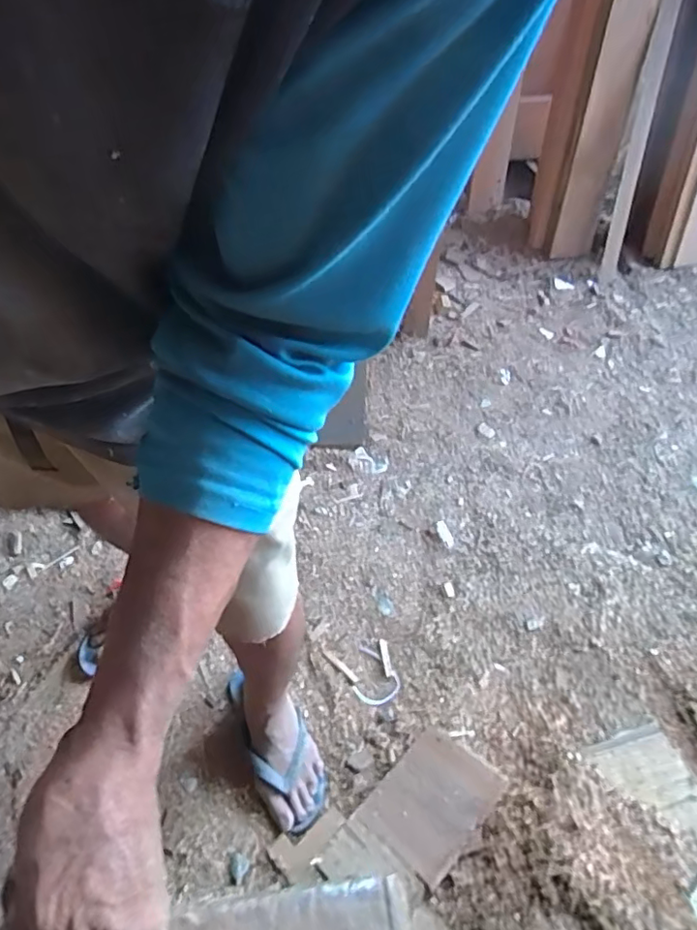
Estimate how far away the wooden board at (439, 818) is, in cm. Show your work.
Opposite edges: (480, 756), (396, 856)
Real size ≈ 19.4 cm
Size in the image = √((480 - 396)² + (856 - 756)²) = 131 px
Focal length ≈ 570 px
Depth = focal length · real size / size in the image = 570 · 19.4 / 131 = 84.4 cm
